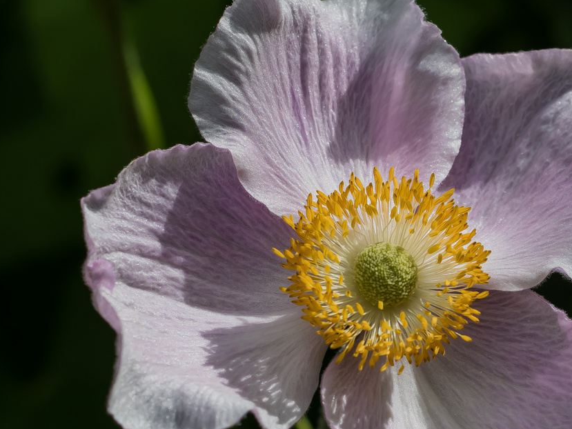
- What's the depth to the ring of stamens in inches? Answer in JSON.
- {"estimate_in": 6.4}
- Find the distance between the flower seen at (383, 257) and the camera. Answer in inches. Answer in JSON.
- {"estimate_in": 6.4}
- camera to the surface at (423, 103) distance pls
Answer in inches. Answer in JSON.
- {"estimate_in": 6.1}
- For the log: distance between the surface at (496, 350) and the ring of stamens seen at (379, 265) in inches? Answer in JSON.
- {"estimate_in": 0.6}
- Report the depth value at the petal seen at (484, 428). Answer in inches. Answer in JSON.
- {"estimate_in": 6.0}
- Give the depth of the surface at (287, 374) relative to the camera. Answer in inches. Answer in JSON.
- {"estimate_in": 6.0}
- How far back from the lens is the surface at (496, 350) in inches? Answer in JSON.
- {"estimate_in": 6.2}
